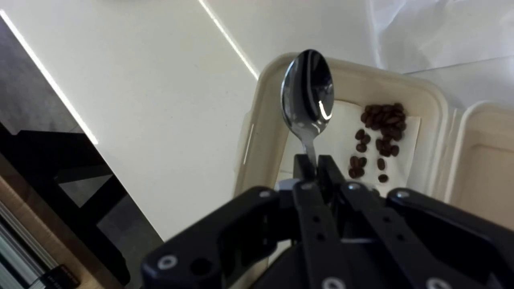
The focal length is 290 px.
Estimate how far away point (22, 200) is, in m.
0.40
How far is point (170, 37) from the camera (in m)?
0.29
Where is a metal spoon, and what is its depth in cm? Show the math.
Pixel: (307, 90)
Endpoints: (281, 104), (332, 108)
Size in the image = √((332 - 281)² + (108 - 104)²) = 51 px
Actual size ≈ 3.2 cm
Depth = focal length · actual size / size in the image = 290 · 3.2 / 51 = 18.2 cm
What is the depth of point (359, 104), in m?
0.28
